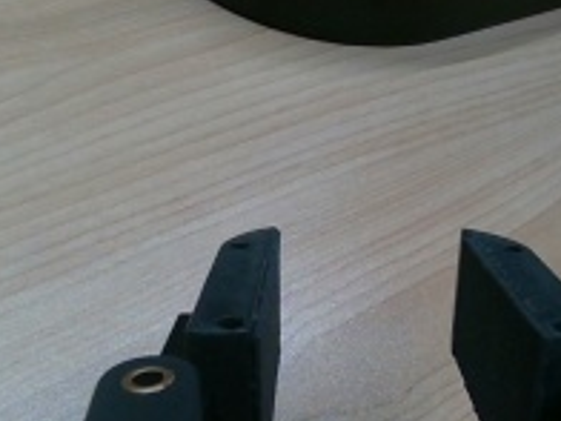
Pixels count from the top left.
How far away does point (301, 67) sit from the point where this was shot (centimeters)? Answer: Roughly 21.4 cm.
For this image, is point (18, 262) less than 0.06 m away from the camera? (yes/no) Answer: No
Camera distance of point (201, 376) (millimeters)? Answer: Approximately 73 mm.
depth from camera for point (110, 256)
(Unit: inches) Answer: 6.0 in.
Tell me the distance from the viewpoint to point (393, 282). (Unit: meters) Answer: Roughly 0.158 m.
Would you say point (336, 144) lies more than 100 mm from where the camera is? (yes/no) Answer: Yes
